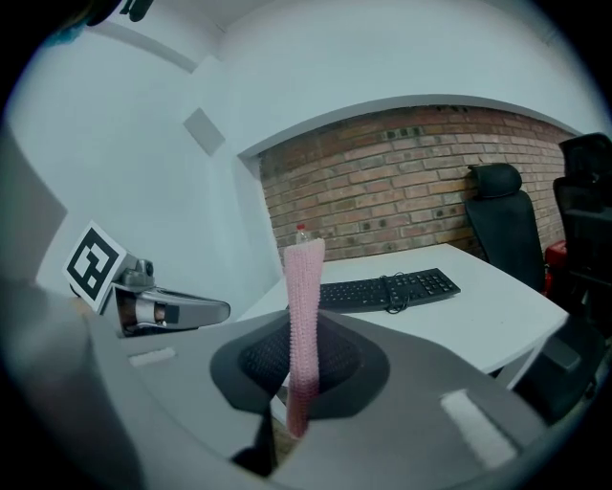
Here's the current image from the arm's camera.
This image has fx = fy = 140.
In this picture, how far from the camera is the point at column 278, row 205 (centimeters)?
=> It's about 80.1 cm away.
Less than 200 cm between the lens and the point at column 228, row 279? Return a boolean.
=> True
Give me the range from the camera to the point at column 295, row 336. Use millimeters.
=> The camera is 80 mm from the point at column 295, row 336.
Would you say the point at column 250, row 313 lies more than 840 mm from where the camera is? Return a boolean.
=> False
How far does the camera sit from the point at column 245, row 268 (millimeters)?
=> Estimated at 698 mm.
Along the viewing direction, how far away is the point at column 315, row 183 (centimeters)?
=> The point at column 315, row 183 sits about 71.3 cm away.
